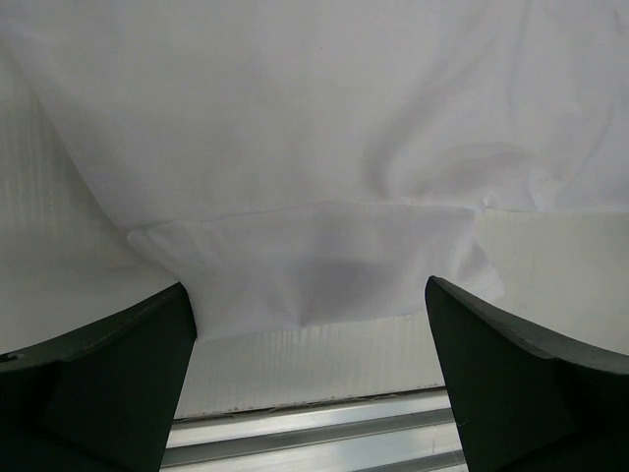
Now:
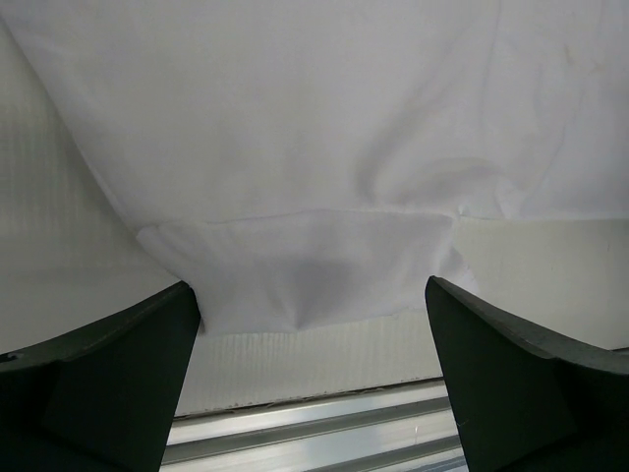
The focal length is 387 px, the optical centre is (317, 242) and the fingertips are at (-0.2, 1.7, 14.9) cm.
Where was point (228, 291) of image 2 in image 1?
[225, 292]
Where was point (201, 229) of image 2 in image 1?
[194, 228]
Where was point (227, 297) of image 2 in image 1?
[223, 298]
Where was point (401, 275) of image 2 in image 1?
[415, 274]
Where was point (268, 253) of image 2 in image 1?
[266, 251]
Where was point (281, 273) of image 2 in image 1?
[282, 272]
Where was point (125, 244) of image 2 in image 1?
[118, 243]
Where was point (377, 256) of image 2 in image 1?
[389, 253]
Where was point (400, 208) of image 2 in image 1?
[416, 201]
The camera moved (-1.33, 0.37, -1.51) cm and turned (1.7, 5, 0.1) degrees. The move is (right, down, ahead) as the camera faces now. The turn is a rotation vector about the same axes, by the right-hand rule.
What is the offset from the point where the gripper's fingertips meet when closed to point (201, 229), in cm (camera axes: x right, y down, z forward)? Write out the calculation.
Match in image 1: (194, 228)
Lens distortion: small
Corrected for the turn = (194, 228) rotated by (-1.7, -5, -0.1) degrees = (156, 239)
Parallax in x = 156 − 201 = -45 px
Pixels from centre = 156 − 317 = -161 px
Depth = (focal length × move right − pixels from centre × move ahead) / parallax = (387 × (-1.33) − (-161) × (-1.51)) / (-45) = (-514.71 − 243.11) / (-45) = -757.82 / (-45) = 16.8 cm
Right of the camera = (x − centre x) × depth / focal length = (201 − 317) × 16.8 / 387 = -5.0 cm
Down from the camera = (y − centre y) × depth / focal length = (229 − 242) × 16.8 / 387 = -0.6 cm
Offset = (right, down, depth) − fingertips = (-5.0, -0.6, 16.8) − (-0.2, 1.7, 14.9) = (-4.8, -2.3, 1.9) cm
Would the fingertips close on that exact spot? no
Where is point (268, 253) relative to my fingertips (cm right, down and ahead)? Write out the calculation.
Match in image 1: (266, 251)
Lens distortion: small
Corrected for the turn = (266, 251) rotated by (-1.7, -5, -0.1) degrees = (231, 263)
Parallax in x = 231 − 268 = -37 px
Pixels from centre = 231 − 317 = -86 px
Depth = (focal length × move right − pixels from centre × move ahead) / parallax = (387 × (-1.33) − (-86) × (-1.51)) / (-37) = (-514.71 − 129.86) / (-37) = -644.57 / (-37) = 17.4 cm
Right of the camera = (x − centre x) × depth / focal length = (268 − 317) × 17.4 / 387 = -2.2 cm
Down from the camera = (y − centre y) × depth / focal length = (253 − 242) × 17.4 / 387 = 0.5 cm
Offset = (right, down, depth) − fingertips = (-2.2, 0.5, 17.4) − (-0.2, 1.7, 14.9) = (-2.0, -1.2, 2.5) cm
Would the fingertips close on that exact spot? no
